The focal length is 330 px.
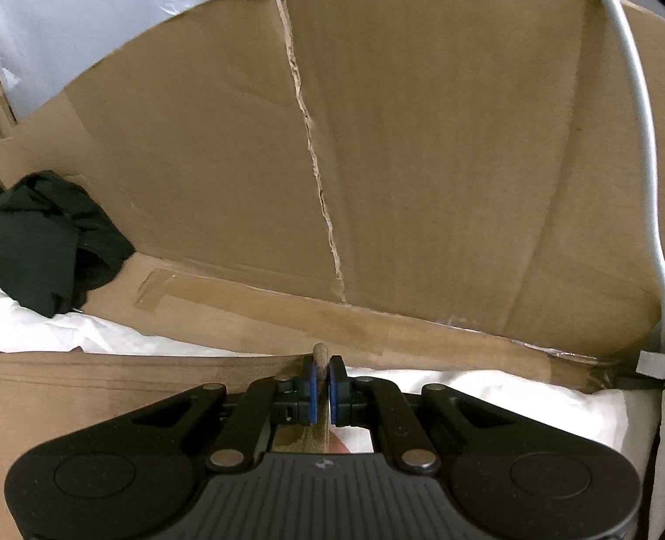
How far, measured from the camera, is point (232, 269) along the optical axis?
10.80 inches

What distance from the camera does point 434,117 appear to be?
0.119 metres

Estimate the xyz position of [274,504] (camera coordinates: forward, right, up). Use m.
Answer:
(0.041, -0.009, -0.037)

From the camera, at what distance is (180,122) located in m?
0.168

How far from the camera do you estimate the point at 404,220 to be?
0.551 feet

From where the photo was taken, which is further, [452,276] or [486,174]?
[452,276]

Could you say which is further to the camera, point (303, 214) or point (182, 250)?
point (182, 250)

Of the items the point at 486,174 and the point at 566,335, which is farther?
the point at 566,335

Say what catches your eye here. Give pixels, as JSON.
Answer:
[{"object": "white cable", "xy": [648, 164]}]

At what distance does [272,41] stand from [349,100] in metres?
0.045

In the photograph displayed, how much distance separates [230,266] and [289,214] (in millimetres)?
102

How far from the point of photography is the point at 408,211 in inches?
6.40

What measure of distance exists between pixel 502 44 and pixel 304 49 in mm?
80

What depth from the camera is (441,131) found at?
0.122 metres

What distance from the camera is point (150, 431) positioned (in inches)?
2.22

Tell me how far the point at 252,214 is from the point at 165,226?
0.117 m

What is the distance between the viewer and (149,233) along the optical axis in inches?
11.69

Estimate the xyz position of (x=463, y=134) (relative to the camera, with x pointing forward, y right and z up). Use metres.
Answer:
(0.119, 0.054, 0.057)
